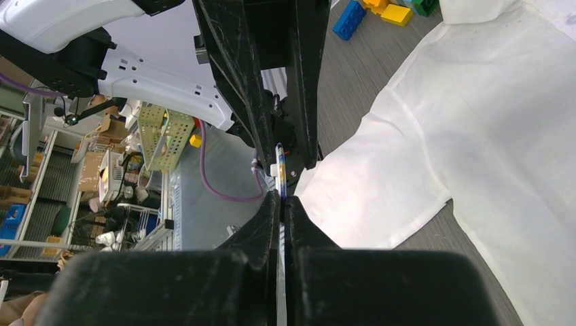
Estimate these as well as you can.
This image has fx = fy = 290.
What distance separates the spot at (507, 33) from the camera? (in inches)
It's 14.3 in away.

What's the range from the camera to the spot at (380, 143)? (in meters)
I'd say 0.441 m.

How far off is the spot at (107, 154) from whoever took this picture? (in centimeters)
It's 266.0 cm away.

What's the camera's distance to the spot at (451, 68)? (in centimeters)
It's roughly 39.6 cm from the lens.

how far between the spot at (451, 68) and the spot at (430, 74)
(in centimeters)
Roughly 2.7 cm.

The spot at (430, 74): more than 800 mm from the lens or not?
no

